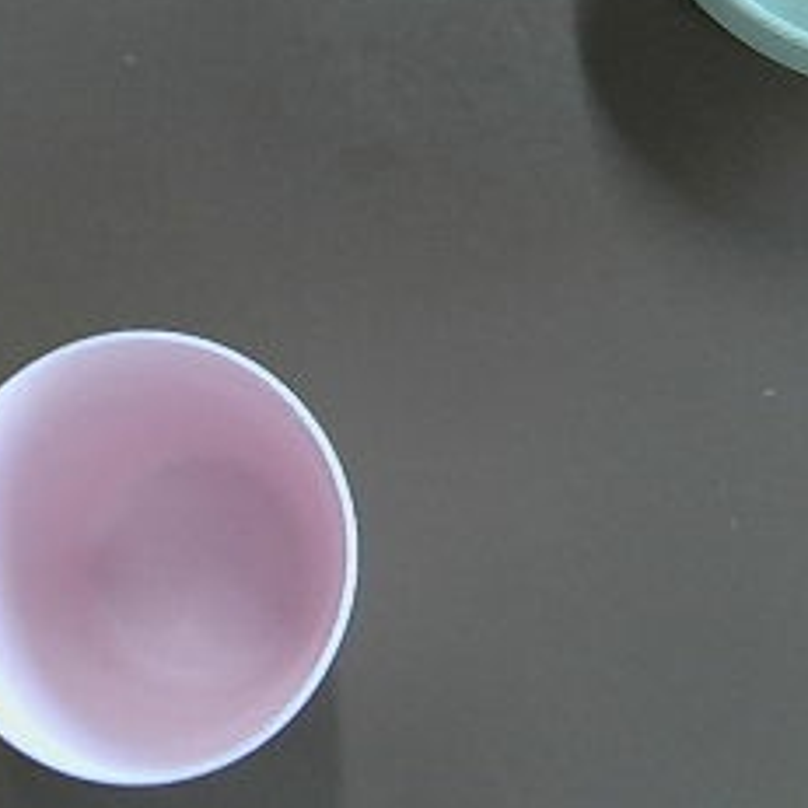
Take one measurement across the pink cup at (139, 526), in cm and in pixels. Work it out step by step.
Real span ≈ 7.7 cm
Endpoints: (139, 330), (139, 785)
Span in the image = 785 − 330 = 455 px
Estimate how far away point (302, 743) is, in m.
0.35
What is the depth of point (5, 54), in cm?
39.0
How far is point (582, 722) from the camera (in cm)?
34.1
